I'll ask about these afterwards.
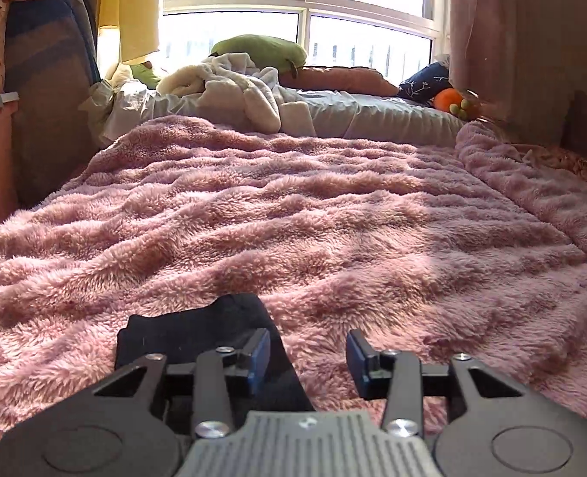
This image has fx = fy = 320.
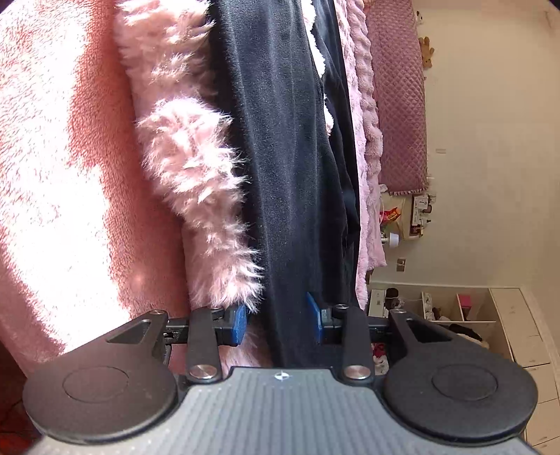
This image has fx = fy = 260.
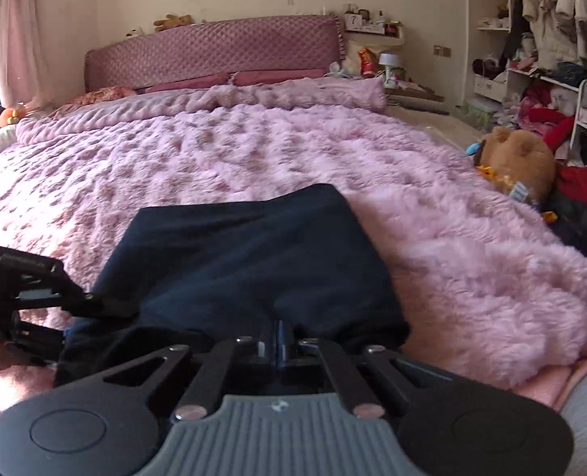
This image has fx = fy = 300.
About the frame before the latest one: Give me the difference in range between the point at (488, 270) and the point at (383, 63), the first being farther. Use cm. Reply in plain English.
The point at (488, 270) is farther by 62.0 centimeters.
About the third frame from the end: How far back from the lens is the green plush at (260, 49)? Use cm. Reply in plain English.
I'd say 113.2 centimeters.
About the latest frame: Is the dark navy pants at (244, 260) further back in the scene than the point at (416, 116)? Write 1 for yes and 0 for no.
0
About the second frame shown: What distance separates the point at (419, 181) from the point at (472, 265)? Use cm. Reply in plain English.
122.4 centimeters
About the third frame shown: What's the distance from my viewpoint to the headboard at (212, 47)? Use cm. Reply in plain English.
178.5 centimeters from the camera.
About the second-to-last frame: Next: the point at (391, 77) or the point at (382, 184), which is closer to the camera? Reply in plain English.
That would be the point at (391, 77).
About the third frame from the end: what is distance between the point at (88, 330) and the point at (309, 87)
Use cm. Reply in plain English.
131.3 centimeters or so.
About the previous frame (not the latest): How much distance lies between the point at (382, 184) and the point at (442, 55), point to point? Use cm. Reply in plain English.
Somewhere around 136.5 centimeters.
